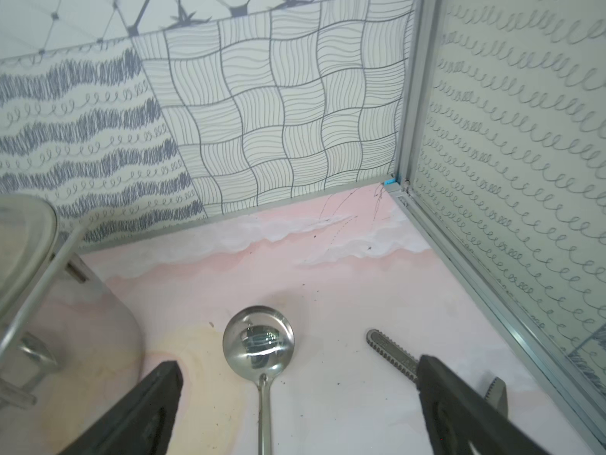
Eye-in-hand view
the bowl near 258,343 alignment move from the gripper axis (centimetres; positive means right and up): (-4, -13)
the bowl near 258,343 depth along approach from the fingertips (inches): 5
